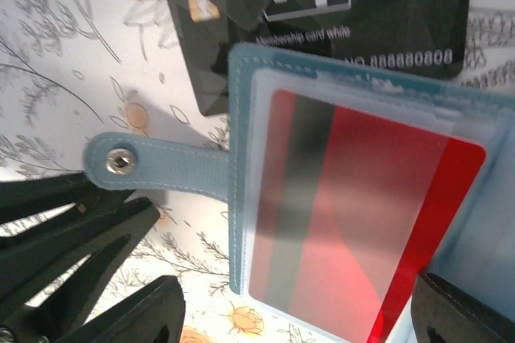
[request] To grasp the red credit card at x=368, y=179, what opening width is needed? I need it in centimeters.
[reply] Somewhere near 5 centimeters.
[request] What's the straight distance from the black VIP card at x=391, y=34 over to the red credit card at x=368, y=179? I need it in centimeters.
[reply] Roughly 4 centimeters in a straight line.
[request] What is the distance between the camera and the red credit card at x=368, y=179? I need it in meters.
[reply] Approximately 0.08 meters.
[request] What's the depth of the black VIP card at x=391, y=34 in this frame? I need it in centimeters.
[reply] About 8 centimeters.
